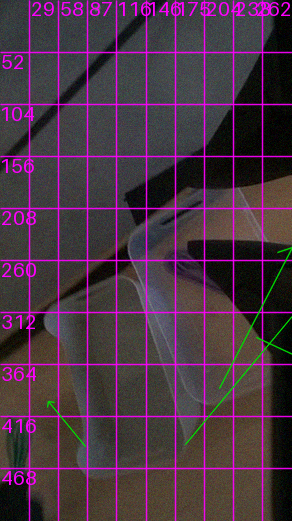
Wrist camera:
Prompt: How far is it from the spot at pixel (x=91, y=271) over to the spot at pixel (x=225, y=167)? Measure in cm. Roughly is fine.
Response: 41 cm

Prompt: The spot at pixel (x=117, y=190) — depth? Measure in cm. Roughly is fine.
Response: 150 cm

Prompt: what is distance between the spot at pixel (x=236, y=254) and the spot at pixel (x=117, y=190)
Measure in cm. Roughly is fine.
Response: 147 cm

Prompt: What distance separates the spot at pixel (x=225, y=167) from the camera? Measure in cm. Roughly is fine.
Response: 8 cm

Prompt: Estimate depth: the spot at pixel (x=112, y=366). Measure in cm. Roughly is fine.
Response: 47 cm

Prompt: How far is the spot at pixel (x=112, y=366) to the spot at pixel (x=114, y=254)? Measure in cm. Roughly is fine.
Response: 15 cm

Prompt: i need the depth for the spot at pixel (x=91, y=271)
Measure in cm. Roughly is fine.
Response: 48 cm

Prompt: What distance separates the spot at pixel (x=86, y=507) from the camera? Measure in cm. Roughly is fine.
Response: 46 cm

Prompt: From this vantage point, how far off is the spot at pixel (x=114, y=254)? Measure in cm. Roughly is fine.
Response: 47 cm

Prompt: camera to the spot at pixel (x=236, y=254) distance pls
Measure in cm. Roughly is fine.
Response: 7 cm

